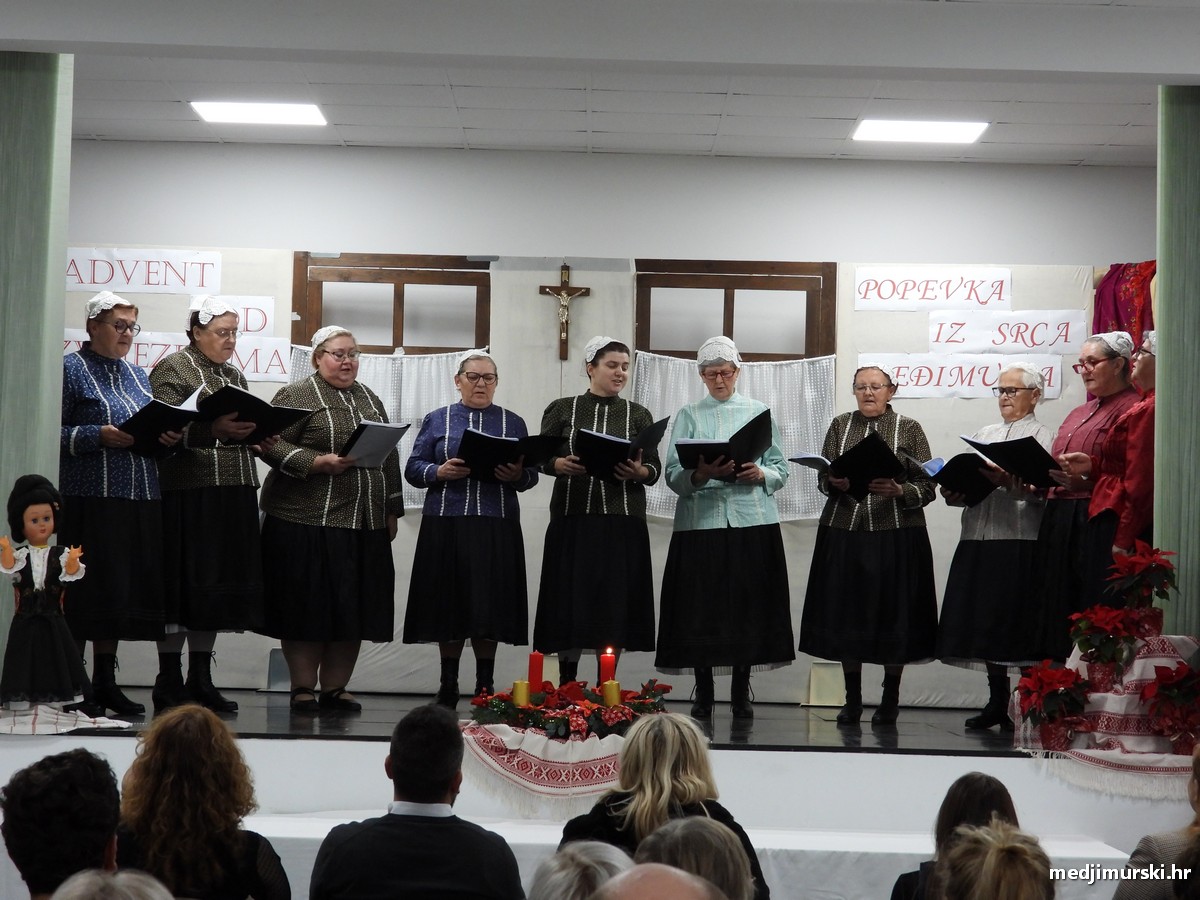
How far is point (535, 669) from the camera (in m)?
11.32
